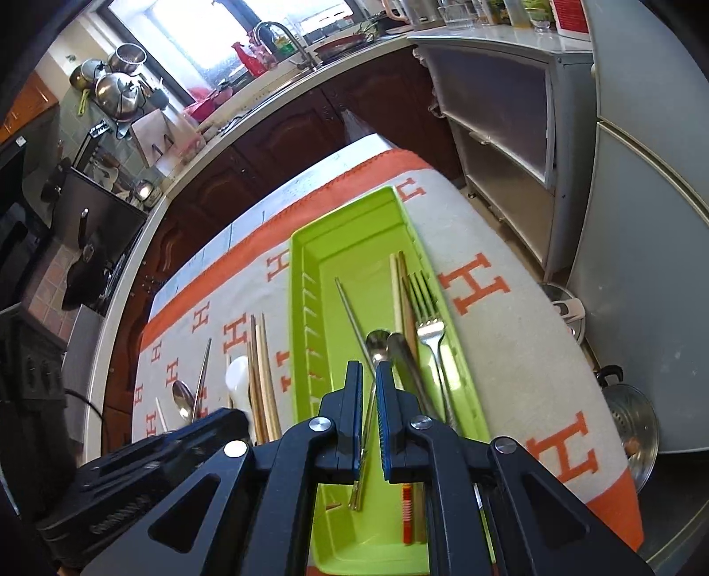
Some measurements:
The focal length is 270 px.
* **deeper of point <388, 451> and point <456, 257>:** point <456, 257>
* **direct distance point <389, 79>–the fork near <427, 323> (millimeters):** 962
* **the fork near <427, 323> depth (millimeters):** 208
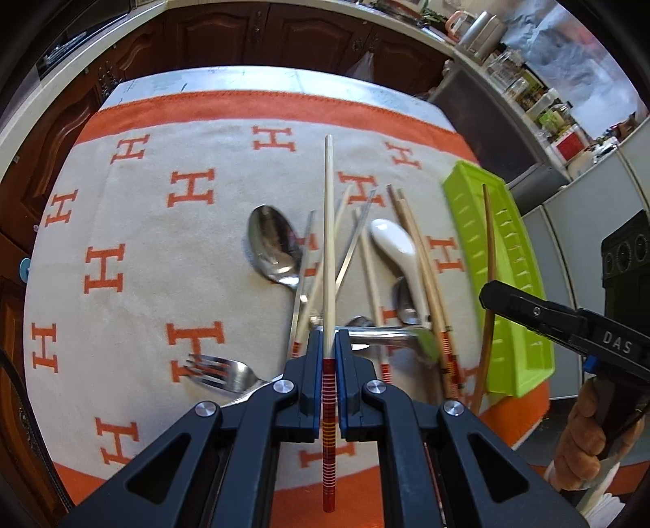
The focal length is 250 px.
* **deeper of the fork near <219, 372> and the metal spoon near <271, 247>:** metal spoon
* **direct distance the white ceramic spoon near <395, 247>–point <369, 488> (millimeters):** 227
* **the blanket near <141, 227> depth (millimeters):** 181
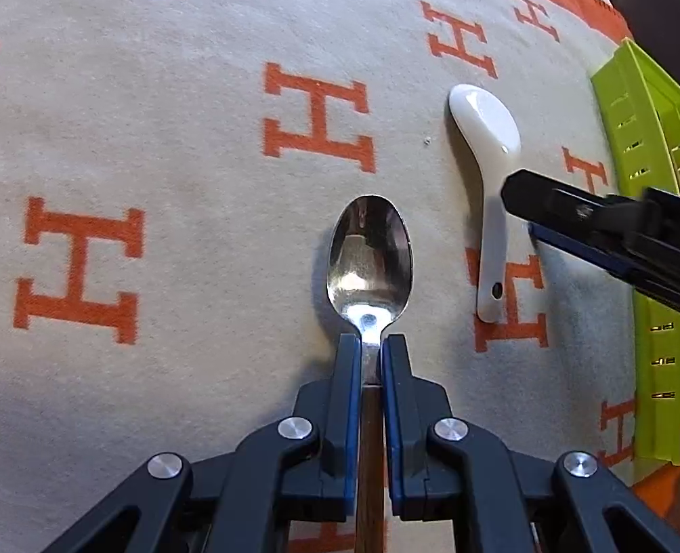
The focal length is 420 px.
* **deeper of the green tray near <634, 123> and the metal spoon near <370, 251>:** green tray
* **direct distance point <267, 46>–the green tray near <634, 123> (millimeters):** 245
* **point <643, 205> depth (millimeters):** 97
